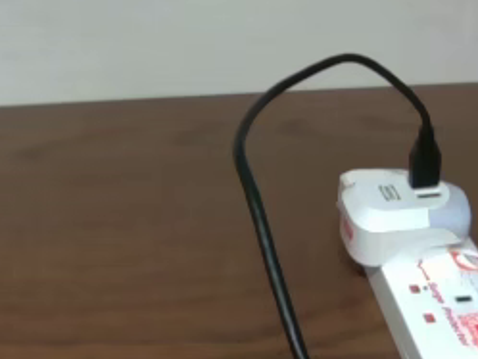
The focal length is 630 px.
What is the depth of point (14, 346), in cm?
33.3
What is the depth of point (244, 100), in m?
0.602
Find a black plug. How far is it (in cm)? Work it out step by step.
Position in the image: (427, 154)
Edges: (425, 125), (425, 187)
Apparent size = 187 - 125 = 62 px
Physical size ~ 3.4 cm
Distance from the camera = focal length * physical size / apparent size = 630 * 3.4 / 62 = 34.5 cm
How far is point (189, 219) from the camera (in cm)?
43.3
